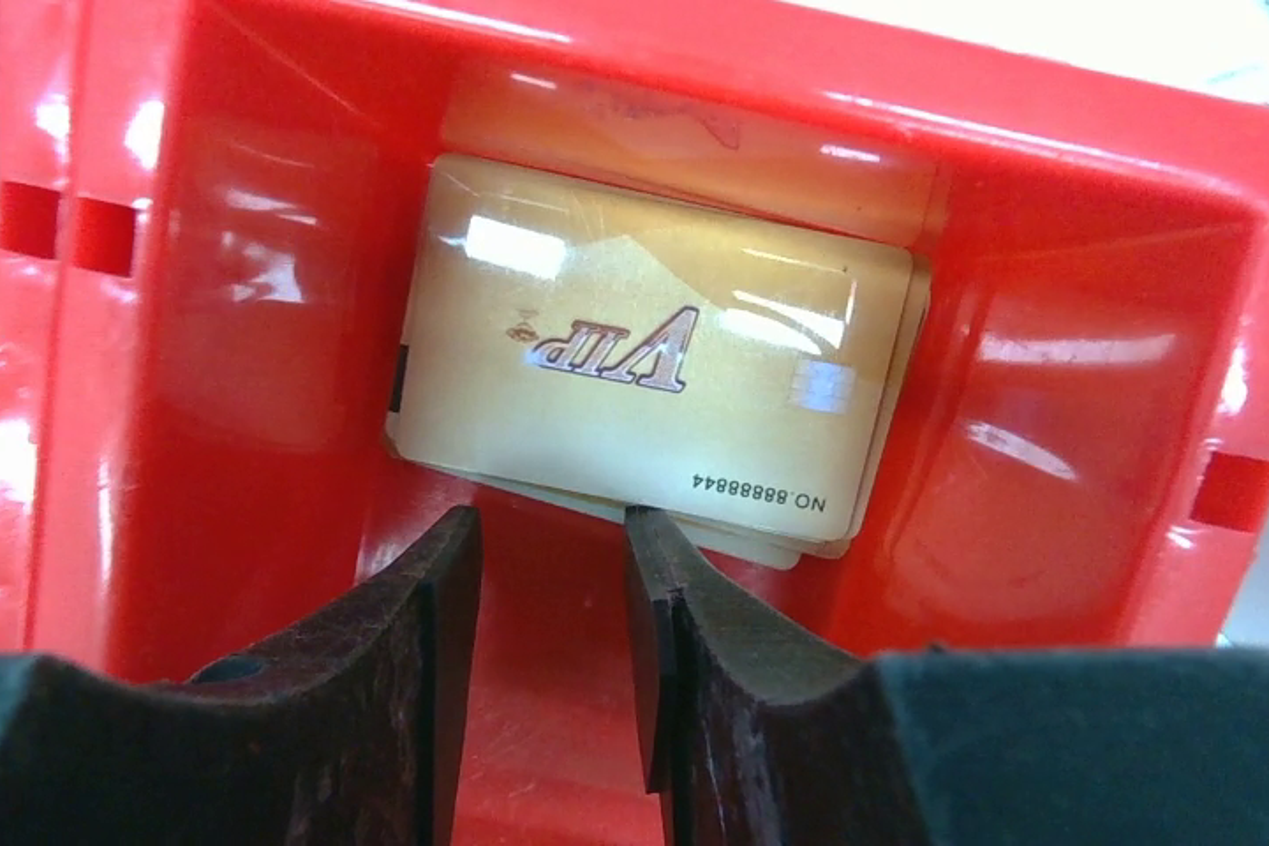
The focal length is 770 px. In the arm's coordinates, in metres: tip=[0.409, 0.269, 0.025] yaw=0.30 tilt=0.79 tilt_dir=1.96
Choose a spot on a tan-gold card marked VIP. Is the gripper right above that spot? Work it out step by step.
Tan-gold card marked VIP: at (656, 344)
Spot straight below the gripper: (557, 516)
Offset right in the picture ≈ 0.020 m
Offset up in the picture ≈ 0.035 m
Picture right, in the arm's axes = (cos(yaw), sin(yaw)) = (cos(0.30), sin(0.30)) = (0.955, 0.296)
Picture up, in the arm's axes = (-sin(yaw), cos(yaw)) = (-0.296, 0.955)
Move = offset right × picture right + offset up × picture up = 0.020 × (0.955, 0.296) + 0.035 × (-0.296, 0.955) = (0.009, 0.039) m
Goal = tip + move = (0.409, 0.269) + (0.009, 0.039) = (0.418, 0.308) m
Distance to move = √(0.009² + 0.039²) = 0.040 m
Lined up (within 0.02 m)? 0.040 ≥ 0.02, so no
